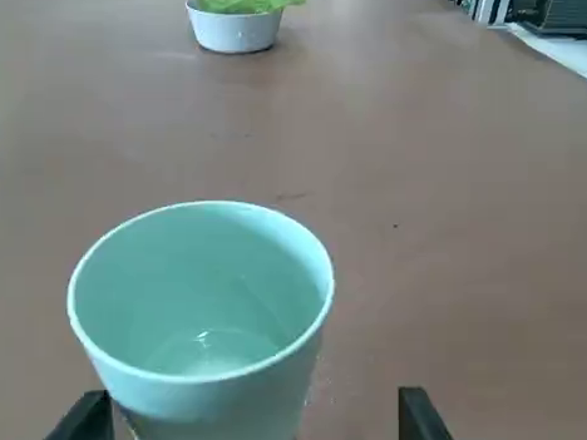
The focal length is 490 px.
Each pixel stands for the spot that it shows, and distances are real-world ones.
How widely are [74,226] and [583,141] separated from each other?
0.408 meters

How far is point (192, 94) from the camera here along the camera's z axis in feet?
1.543

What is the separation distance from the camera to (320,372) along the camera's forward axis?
0.706 ft

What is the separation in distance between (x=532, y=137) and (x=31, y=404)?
16.22 inches

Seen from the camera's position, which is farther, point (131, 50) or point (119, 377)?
point (131, 50)

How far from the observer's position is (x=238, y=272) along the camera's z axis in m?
0.187

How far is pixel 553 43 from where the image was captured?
680 mm

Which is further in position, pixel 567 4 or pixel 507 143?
pixel 567 4

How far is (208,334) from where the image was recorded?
0.203m

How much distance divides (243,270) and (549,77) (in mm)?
512

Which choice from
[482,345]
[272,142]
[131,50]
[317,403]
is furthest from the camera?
[131,50]

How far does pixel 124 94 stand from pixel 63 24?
0.295 meters

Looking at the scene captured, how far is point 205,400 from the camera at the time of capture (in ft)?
0.390

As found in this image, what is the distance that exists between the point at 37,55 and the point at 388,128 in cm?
41.4

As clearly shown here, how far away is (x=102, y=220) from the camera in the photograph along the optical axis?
0.300 m

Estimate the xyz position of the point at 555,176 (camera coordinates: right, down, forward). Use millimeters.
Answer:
(197, -33, 366)

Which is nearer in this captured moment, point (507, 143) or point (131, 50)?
point (507, 143)

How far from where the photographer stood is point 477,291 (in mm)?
261

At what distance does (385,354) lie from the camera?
22.5 centimetres

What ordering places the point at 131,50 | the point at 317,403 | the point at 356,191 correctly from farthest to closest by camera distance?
the point at 131,50, the point at 356,191, the point at 317,403

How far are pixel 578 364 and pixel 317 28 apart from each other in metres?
0.577

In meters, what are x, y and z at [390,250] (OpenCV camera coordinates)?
(0.057, 0.018, 0.287)

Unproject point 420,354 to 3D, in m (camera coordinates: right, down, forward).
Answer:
(0.059, 0.062, 0.225)
